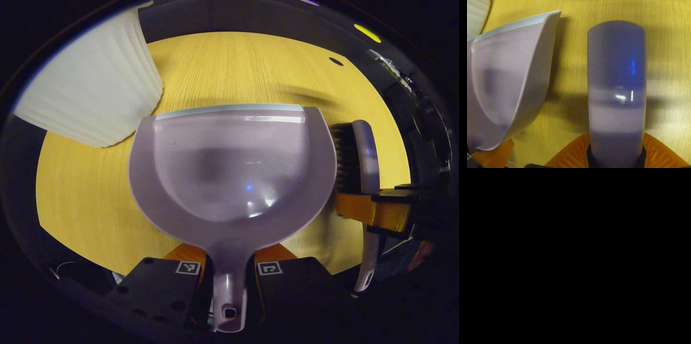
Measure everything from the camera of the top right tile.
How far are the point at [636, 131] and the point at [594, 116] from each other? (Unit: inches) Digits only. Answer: 1.1
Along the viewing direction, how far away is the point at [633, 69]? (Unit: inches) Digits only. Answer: 3.0
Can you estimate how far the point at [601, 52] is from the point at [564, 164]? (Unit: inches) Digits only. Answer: 3.4
